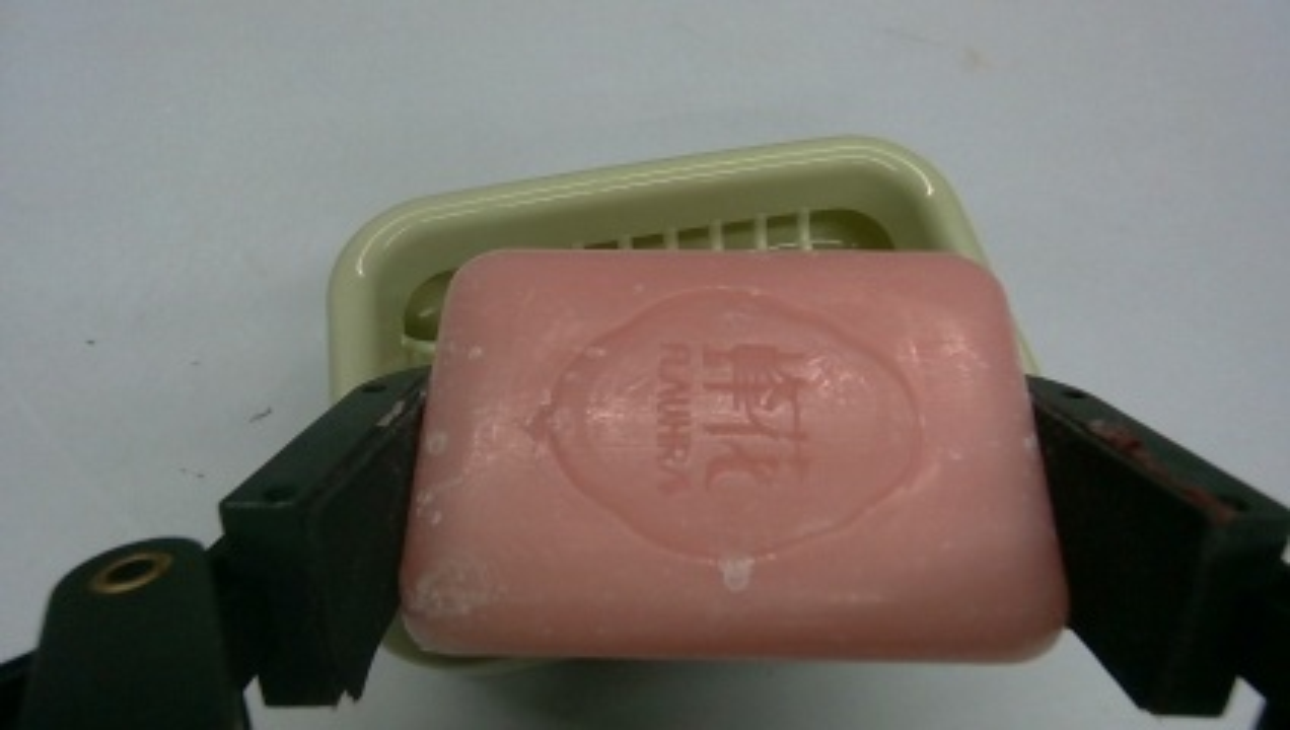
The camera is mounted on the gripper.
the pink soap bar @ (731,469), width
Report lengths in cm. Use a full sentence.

The breadth of the pink soap bar @ (731,469) is about 4.5 cm.

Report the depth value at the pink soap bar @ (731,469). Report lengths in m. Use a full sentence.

Measured from the camera, the pink soap bar @ (731,469) is 0.069 m away.

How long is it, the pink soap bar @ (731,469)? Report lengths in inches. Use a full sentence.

Lengthwise, the pink soap bar @ (731,469) comes in at around 2.7 in.

